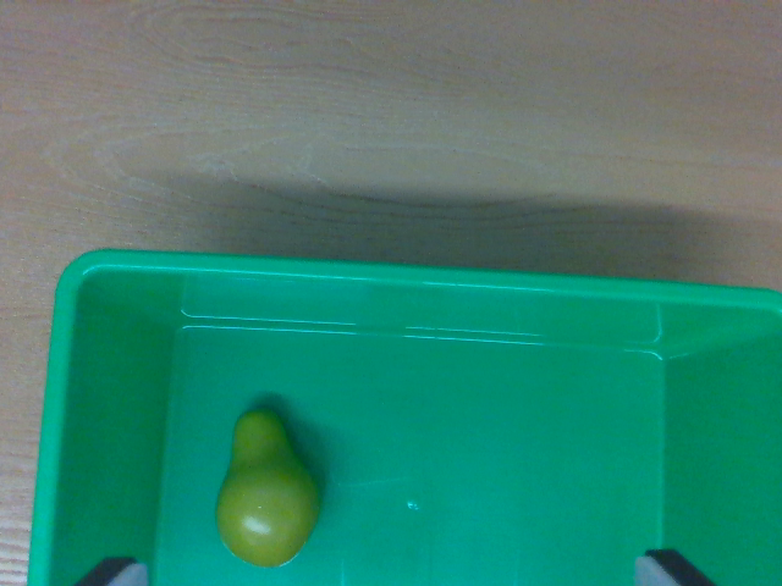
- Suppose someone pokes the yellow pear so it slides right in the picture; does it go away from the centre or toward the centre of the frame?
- toward the centre
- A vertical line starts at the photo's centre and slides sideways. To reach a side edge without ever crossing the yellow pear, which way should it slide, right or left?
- right
